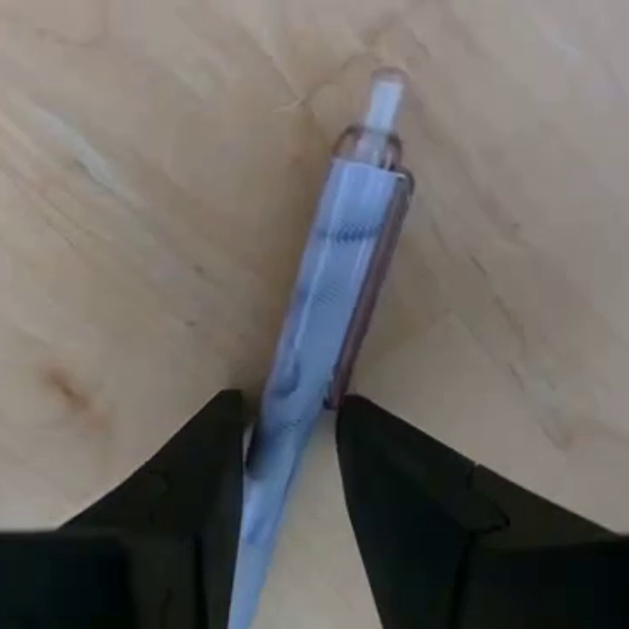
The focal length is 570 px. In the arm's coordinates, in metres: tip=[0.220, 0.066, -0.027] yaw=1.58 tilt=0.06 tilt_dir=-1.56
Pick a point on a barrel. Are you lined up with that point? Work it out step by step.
Barrel: pixel (283, 411)
Spot straight below the gripper: (288, 412)
Error right in the image ≈ -0.001 m
Error up in the image ≈ 0.009 m
Image right, in the arm's axes = (cos(yaw), sin(yaw)) = (cos(1.58), sin(1.58)) = (-0.009, 1.000)
Image up, in the arm's axes = (-sin(yaw), cos(yaw)) = (-1.000, -0.009)
Move = error right · image right + error up · image up = -0.001 · (-0.009, 1.000) + 0.009 · (-1.000, -0.009) = (-0.009, -0.001) m
New position = tip + move = (0.220, 0.066) + (-0.009, -0.001) = (0.211, 0.065) m
Distance to move = √((-0.009)² + (-0.001)²) = 0.009 m
Lined up (within 0.02 m)? 0.009 < 0.02, so yes
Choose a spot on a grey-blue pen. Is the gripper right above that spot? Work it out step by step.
Grey-blue pen: pixel (327, 282)
Spot straight below the gripper: (288, 412)
Error right in the image ≈ 0.005 m
Error up in the image ≈ 0.031 m
Image right, in the arm's axes = (cos(yaw), sin(yaw)) = (cos(1.58), sin(1.58)) = (-0.009, 1.000)
Image up, in the arm's axes = (-sin(yaw), cos(yaw)) = (-1.000, -0.009)
Move = error right · image right + error up · image up = 0.005 · (-0.009, 1.000) + 0.031 · (-1.000, -0.009) = (-0.031, 0.005) m
New position = tip + move = (0.220, 0.066) + (-0.031, 0.005) = (0.189, 0.071) m
Distance to move = √((-0.031)² + 0.005²) = 0.031 m
Lined up (within 0.02 m)? 0.031 ≥ 0.02, so no
